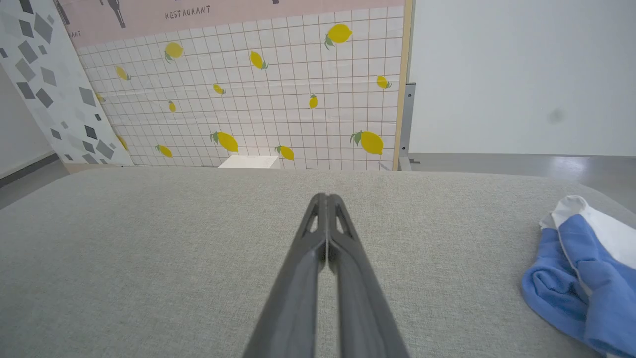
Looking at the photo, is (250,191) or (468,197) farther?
(250,191)

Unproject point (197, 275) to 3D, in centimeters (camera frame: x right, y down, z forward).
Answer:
(-12.2, 9.8, 24.6)

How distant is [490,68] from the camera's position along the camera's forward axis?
84.9 cm

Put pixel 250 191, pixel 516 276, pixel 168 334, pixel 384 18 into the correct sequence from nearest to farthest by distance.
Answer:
pixel 168 334, pixel 516 276, pixel 250 191, pixel 384 18

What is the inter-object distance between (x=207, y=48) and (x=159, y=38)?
189 millimetres

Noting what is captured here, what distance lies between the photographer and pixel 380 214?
308 mm

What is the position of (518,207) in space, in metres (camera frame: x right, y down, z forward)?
(0.255, 0.038, 0.305)

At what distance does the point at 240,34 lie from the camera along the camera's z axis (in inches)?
31.23

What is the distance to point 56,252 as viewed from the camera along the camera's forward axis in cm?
29.2

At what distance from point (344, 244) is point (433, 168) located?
1.134 metres

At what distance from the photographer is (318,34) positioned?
0.746 meters

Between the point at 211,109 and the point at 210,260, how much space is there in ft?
2.777

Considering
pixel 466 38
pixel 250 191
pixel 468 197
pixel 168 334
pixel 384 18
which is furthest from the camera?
pixel 466 38

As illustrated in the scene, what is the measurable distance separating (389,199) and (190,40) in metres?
0.893

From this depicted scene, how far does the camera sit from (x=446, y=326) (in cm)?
18.7

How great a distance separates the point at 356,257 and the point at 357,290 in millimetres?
11

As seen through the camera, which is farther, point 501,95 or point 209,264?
point 501,95

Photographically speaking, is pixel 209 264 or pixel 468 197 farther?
pixel 468 197

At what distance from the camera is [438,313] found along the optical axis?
19.6 centimetres

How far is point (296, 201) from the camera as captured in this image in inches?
13.61

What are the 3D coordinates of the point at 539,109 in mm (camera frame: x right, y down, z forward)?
(825, -254, 882)

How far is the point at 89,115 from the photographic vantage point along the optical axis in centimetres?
111.2

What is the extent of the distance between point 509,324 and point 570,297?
0.175ft
